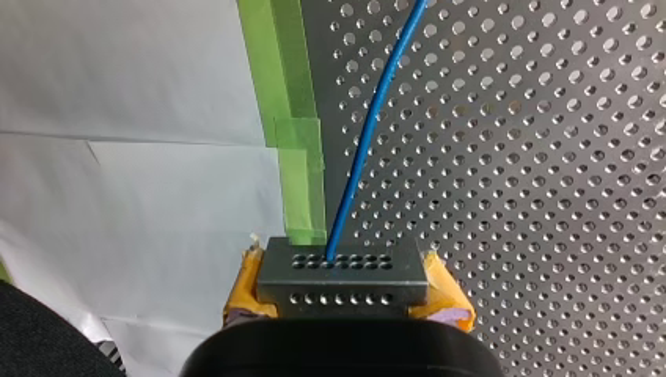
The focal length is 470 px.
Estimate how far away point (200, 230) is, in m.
0.48
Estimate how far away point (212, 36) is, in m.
0.38
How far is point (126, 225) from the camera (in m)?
0.51
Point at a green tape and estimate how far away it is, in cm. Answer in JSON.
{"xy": [270, 18], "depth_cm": 36.6}
